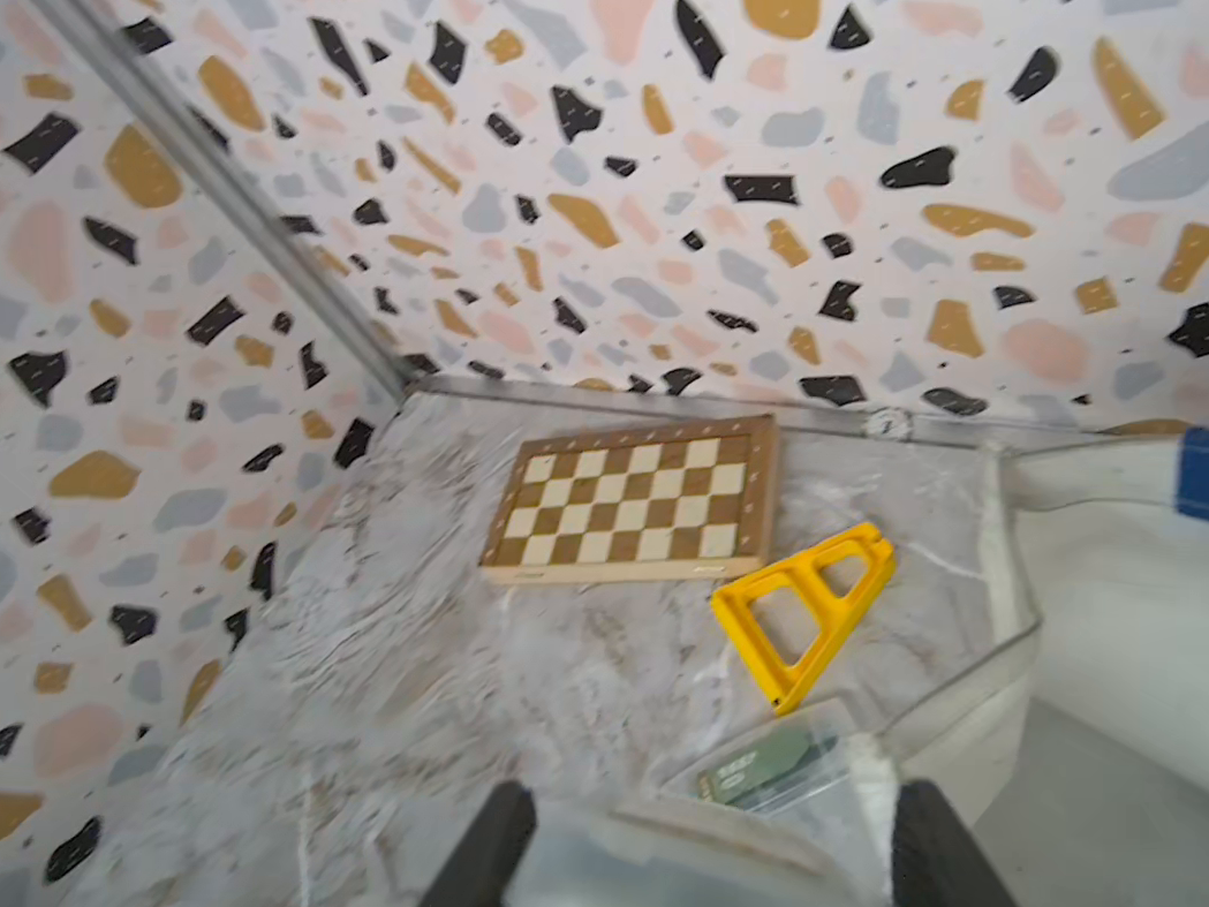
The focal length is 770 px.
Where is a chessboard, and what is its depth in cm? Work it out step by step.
Location: (622, 505)
Edges: (626, 428), (632, 579)
Apparent size = sqrt((632 - 626)^2 + (579 - 428)^2) = 151 px
Actual size: about 12.6 cm
Distance = focal length * actual size / apparent size = 770 * 12.6 / 151 = 64.3 cm
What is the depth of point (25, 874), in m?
0.632
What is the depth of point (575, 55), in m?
0.504
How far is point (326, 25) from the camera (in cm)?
55.6
